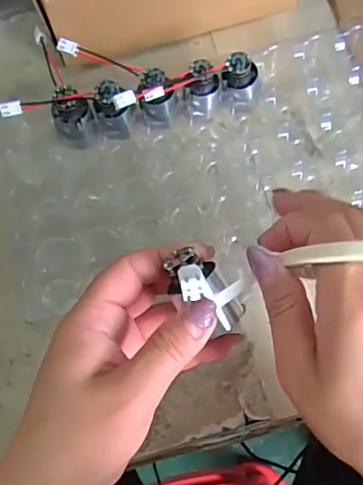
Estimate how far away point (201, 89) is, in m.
0.375
